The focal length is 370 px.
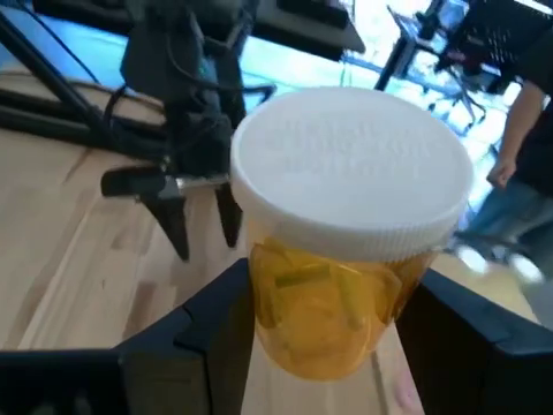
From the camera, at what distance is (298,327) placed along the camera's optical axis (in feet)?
0.283

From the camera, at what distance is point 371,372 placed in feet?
1.419

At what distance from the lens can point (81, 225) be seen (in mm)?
464

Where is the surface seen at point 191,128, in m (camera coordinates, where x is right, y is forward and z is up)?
(-0.080, 0.360, 0.075)

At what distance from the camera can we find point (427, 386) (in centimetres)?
8.1

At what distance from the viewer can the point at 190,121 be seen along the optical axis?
0.357m

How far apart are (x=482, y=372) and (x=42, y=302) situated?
42.9 centimetres

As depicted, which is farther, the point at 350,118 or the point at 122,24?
the point at 122,24

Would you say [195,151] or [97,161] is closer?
[195,151]

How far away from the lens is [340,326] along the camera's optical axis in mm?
83

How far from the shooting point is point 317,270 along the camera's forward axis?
0.069m

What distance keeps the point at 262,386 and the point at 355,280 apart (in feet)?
1.189

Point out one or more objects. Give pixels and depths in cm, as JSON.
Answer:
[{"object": "orange bottle", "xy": [334, 302], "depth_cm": 7.6}]

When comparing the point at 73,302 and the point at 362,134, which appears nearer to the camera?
the point at 362,134

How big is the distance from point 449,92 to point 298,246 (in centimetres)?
356.3

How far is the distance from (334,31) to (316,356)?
2.961 feet

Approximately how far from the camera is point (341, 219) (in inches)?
2.36

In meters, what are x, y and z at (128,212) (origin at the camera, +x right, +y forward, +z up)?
(-0.193, 0.497, -0.007)
